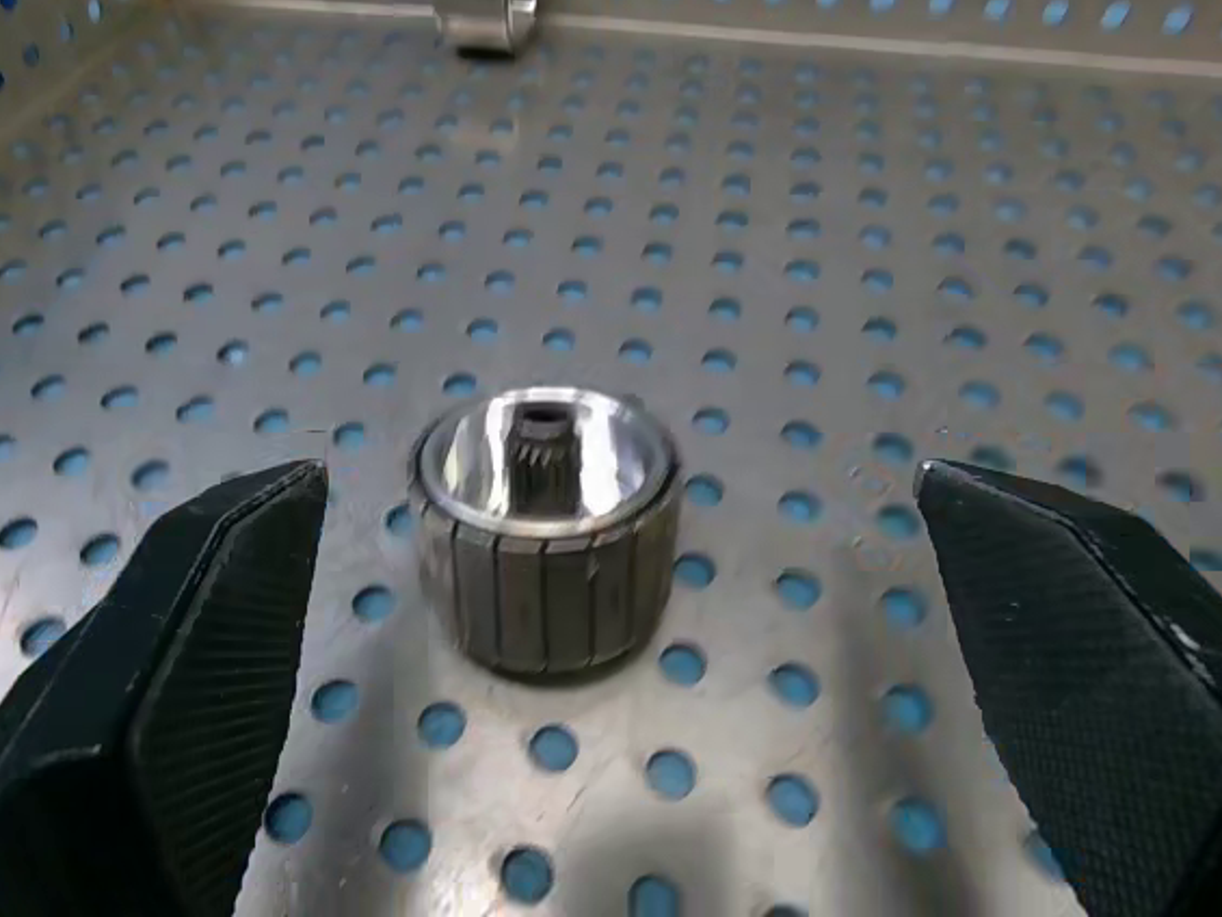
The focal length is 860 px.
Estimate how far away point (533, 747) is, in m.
0.113
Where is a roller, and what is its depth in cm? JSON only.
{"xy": [543, 524], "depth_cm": 10.8}
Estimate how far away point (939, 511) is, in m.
0.097
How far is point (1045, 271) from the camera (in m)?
0.180
